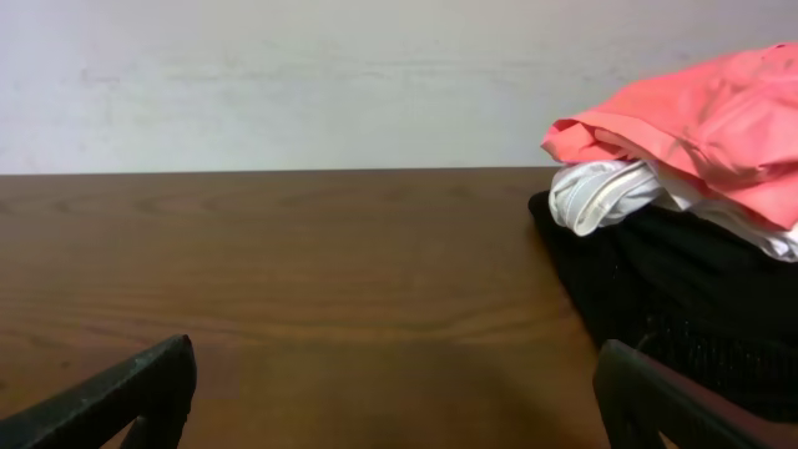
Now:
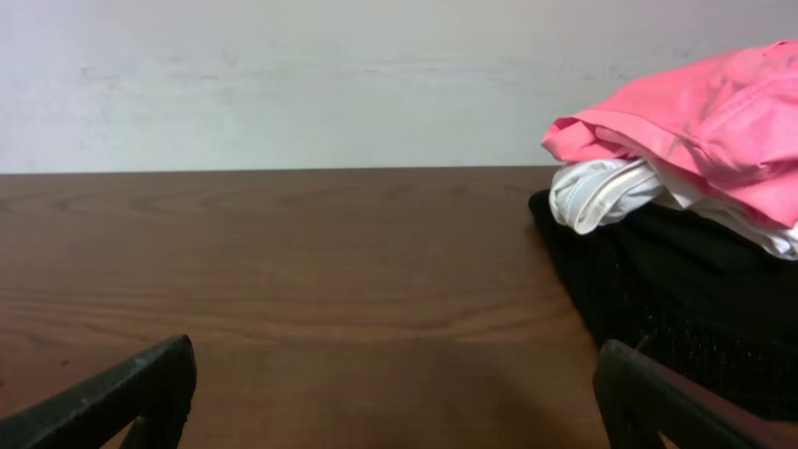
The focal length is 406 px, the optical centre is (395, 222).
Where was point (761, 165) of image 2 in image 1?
[759, 167]
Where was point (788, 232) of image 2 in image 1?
[787, 234]
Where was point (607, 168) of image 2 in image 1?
[607, 170]
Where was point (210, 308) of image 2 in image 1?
[210, 310]
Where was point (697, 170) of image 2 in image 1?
[696, 172]
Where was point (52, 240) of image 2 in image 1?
[52, 241]
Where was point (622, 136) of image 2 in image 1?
[622, 138]
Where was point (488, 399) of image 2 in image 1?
[488, 400]
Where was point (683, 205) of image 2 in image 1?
[682, 206]
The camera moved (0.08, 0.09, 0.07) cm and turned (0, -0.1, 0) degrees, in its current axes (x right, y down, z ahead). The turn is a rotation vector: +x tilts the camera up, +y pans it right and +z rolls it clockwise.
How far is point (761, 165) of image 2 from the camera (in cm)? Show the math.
In image 1: (759, 167)
Lens distortion: small
With the camera's turn undone = (759, 167) rotated by (0, 0.1, 0) degrees = (760, 167)
Disparity in y = 167 - 165 = 2 px, too small to triangulate
Depth ~ 20.4 cm
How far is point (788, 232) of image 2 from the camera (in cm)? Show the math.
In image 1: (787, 234)
Lens distortion: small
With the camera's turn undone = (787, 234) rotated by (0, 0.1, 0) degrees = (788, 234)
Disparity in y = 234 - 232 = 2 px, too small to triangulate
Depth ~ 22.4 cm
